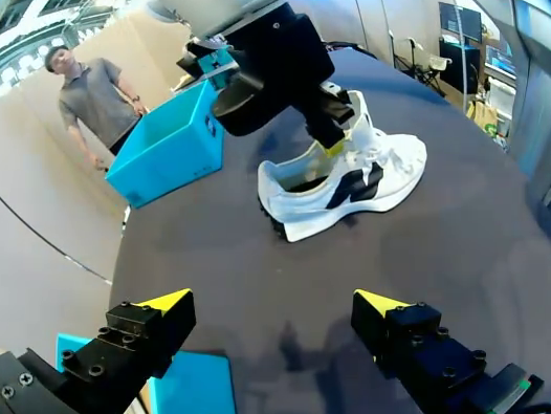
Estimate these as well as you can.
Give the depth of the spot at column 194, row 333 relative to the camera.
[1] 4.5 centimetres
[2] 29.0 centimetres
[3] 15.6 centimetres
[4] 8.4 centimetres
2
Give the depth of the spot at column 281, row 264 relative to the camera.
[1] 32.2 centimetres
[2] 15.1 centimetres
1
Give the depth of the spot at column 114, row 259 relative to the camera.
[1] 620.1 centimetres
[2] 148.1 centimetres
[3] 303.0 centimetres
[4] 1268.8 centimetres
2
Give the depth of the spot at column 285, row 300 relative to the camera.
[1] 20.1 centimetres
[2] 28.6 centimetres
2
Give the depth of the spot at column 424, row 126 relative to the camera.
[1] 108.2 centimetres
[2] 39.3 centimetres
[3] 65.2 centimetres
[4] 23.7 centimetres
2
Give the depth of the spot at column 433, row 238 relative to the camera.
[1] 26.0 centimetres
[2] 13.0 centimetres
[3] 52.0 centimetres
1
